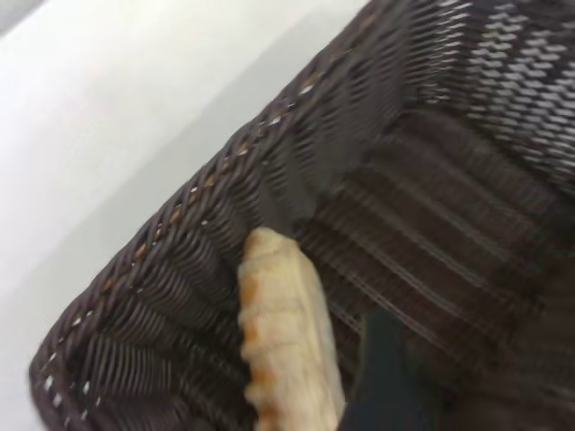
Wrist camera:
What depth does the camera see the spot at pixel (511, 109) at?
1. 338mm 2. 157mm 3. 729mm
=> 1
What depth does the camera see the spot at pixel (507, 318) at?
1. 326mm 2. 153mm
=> 1
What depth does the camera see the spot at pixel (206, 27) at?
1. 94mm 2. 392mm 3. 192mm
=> 2
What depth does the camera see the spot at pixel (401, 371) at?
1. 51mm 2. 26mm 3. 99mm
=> 3
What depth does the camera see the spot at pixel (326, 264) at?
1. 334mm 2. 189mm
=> 1
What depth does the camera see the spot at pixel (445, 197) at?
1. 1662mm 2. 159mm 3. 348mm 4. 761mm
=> 3
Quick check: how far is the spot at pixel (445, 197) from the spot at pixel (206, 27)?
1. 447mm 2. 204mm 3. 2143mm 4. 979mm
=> 2
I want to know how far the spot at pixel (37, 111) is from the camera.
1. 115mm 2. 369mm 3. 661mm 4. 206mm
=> 2
